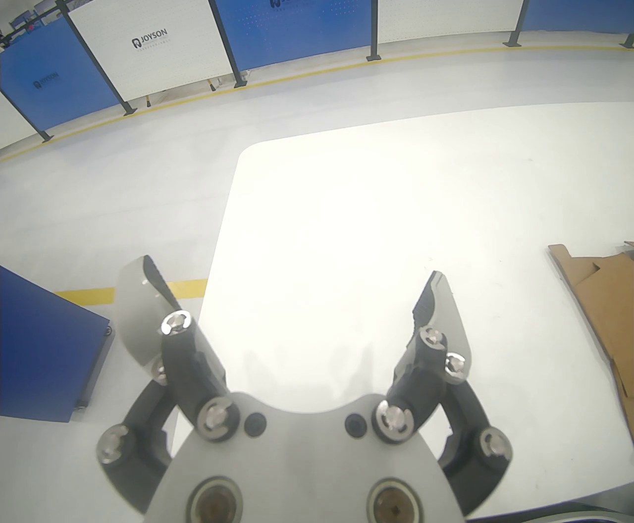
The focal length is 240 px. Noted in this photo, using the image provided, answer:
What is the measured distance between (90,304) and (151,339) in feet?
5.533

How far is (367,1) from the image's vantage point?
2028 mm

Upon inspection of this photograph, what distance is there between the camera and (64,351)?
91.0 centimetres

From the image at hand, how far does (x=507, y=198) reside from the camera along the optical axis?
0.341 meters

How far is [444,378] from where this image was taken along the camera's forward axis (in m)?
0.073

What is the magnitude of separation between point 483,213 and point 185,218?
1.614m

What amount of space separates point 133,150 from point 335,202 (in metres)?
2.820

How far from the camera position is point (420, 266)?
302mm

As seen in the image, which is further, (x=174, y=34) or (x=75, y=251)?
(x=174, y=34)

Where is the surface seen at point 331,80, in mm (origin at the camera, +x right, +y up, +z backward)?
(235, 1858, -2384)

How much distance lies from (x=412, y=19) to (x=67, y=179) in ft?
12.403

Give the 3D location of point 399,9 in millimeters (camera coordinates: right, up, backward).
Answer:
(858, 2367, -2045)

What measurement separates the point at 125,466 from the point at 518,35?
12.234 feet

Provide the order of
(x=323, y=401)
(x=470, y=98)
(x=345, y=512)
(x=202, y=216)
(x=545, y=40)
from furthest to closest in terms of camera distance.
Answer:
(x=545, y=40) → (x=470, y=98) → (x=202, y=216) → (x=323, y=401) → (x=345, y=512)

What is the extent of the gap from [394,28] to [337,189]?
115.37 inches

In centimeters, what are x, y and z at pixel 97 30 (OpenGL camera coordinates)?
(-220.9, 240.8, -215.4)

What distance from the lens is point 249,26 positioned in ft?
7.400

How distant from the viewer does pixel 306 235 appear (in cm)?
36.3

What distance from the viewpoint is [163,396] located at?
8.0 centimetres

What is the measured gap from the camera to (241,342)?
0.283 meters

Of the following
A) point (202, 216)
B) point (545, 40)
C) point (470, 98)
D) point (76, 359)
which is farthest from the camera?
point (545, 40)

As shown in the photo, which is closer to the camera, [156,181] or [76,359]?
[76,359]
